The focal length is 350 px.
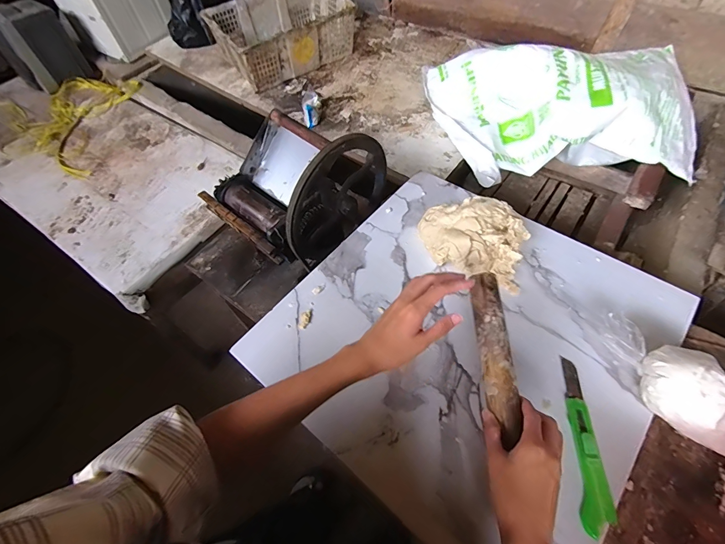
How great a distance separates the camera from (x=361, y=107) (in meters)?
1.197

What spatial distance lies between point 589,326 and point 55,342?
7.193 feet

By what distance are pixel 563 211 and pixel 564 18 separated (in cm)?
69.6

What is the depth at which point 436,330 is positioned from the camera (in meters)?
0.384

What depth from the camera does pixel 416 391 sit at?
1.557 ft

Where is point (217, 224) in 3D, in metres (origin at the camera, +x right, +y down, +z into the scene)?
(-0.424, -0.138, 1.030)

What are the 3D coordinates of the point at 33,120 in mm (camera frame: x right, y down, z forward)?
(-1234, -567, 1318)

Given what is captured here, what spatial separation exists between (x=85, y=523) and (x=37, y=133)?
1.587 metres

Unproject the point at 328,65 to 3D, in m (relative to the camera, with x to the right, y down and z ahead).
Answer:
(-0.130, -0.790, 1.349)

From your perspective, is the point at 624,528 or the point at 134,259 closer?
the point at 624,528

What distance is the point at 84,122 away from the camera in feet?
4.238

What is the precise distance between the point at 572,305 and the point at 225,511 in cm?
74.1

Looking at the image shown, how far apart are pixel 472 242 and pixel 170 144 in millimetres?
1146

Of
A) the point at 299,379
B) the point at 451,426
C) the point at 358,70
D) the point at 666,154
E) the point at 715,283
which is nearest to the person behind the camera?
the point at 299,379

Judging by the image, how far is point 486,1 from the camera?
129.9cm

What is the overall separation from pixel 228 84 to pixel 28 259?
1.186 meters

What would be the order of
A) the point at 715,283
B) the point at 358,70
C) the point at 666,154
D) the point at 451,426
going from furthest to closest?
the point at 358,70, the point at 666,154, the point at 715,283, the point at 451,426

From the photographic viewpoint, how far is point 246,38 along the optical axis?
141.9 centimetres

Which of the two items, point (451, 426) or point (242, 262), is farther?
point (242, 262)

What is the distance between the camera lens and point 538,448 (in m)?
0.333

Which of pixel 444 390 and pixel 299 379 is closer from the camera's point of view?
pixel 299 379

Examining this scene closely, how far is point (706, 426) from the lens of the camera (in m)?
0.397

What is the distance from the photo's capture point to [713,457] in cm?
41.7
